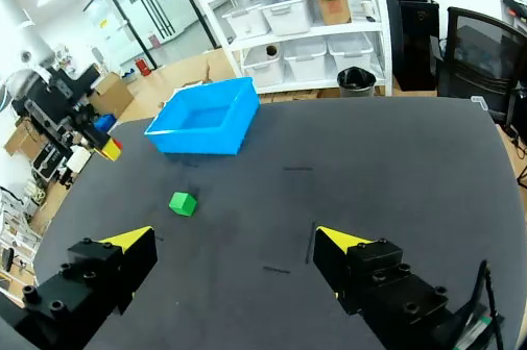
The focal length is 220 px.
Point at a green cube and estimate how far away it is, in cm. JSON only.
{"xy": [182, 205], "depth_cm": 34.4}
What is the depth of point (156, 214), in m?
0.393
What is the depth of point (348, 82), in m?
1.261
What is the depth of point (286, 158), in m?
0.366
